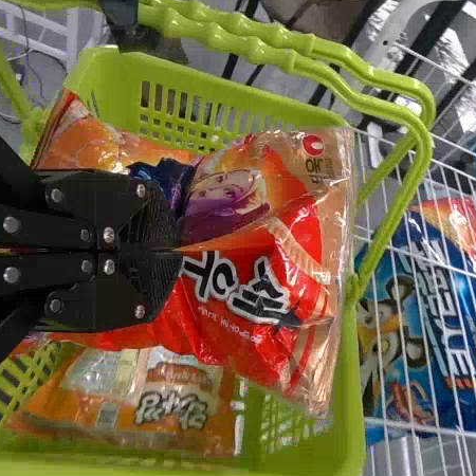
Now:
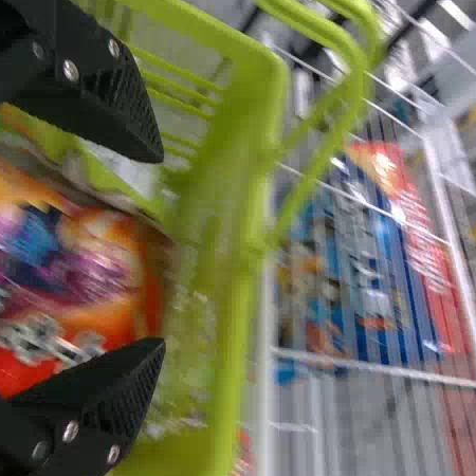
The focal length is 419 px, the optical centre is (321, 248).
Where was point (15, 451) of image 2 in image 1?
on the gripper
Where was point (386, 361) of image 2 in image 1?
out of view
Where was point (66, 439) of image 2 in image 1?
on the gripper
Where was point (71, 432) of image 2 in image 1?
on the gripper
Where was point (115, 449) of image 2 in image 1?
on the gripper
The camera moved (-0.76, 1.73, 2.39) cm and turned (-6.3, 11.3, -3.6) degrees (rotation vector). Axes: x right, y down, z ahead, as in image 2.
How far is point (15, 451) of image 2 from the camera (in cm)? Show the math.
In image 1: it moves with the camera, so can't triangulate
Estimated depth ≈ 8.8 cm
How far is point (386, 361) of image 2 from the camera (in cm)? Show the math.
In image 1: out of view, so can't triangulate
Estimated depth ≈ 40.4 cm
